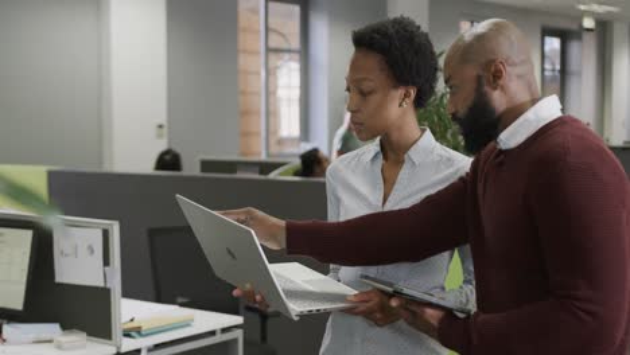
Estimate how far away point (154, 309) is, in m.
2.877
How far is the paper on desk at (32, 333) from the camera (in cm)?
245.3
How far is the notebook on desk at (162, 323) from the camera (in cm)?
271.3
